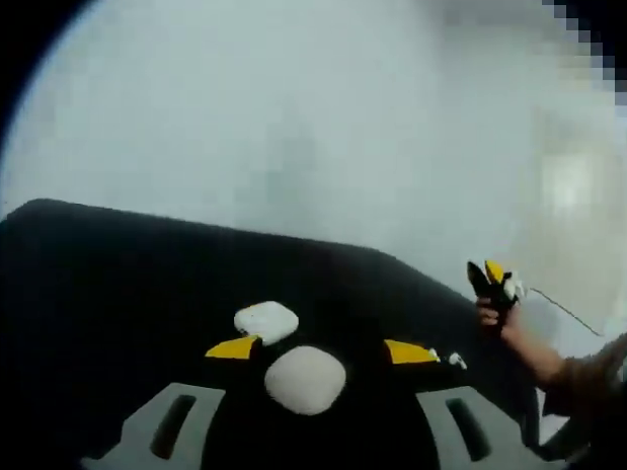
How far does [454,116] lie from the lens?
0.678m

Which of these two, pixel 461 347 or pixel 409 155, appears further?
pixel 409 155

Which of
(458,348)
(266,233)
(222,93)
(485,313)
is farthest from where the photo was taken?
(266,233)

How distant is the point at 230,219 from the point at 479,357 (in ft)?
1.916

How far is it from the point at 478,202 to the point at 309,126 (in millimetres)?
653

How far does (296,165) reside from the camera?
20.91 inches

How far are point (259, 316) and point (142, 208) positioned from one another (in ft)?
1.192

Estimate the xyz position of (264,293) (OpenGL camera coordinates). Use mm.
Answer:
(-61, -72, -256)

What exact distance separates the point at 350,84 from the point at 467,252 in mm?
697

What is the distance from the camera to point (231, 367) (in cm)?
7.1

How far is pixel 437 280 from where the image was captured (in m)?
0.721

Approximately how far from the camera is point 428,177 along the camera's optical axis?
772 mm

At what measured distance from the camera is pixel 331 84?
1.577 ft

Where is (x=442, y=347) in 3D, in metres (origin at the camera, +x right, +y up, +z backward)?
(0.190, -0.167, -0.244)

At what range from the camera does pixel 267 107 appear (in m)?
0.417

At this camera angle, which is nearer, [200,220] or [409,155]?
[200,220]

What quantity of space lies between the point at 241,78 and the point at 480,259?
903 mm

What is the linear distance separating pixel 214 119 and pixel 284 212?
0.301 meters

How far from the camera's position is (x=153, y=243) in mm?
252

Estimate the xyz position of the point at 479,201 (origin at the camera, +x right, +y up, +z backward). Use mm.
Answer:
(616, 134, -617)

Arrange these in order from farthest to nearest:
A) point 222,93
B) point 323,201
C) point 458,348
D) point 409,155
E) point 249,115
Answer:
point 409,155
point 323,201
point 249,115
point 222,93
point 458,348

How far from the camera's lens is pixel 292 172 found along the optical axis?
53.3cm

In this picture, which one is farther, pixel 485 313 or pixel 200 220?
pixel 200 220
